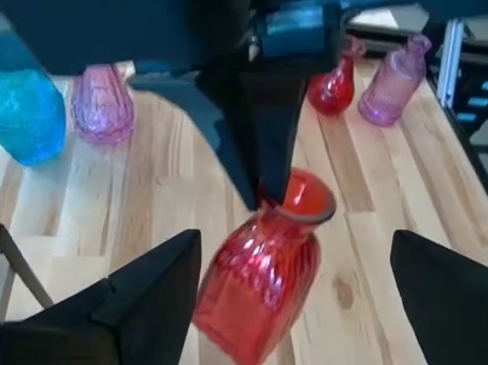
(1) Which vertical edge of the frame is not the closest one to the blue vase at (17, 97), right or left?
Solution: Right
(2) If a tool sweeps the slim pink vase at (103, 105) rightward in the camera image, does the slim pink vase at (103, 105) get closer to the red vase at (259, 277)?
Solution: Yes
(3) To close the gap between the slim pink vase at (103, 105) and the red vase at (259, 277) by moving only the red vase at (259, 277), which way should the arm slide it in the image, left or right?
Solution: Left
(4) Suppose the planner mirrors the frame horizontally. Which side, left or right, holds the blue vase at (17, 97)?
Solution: Right
